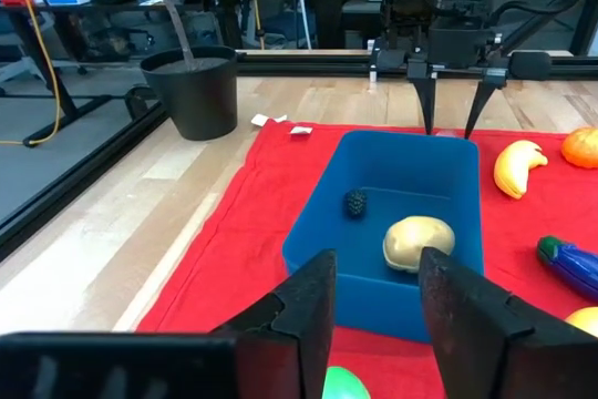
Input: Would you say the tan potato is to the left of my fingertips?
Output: No
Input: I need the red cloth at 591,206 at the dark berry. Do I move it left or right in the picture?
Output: Left
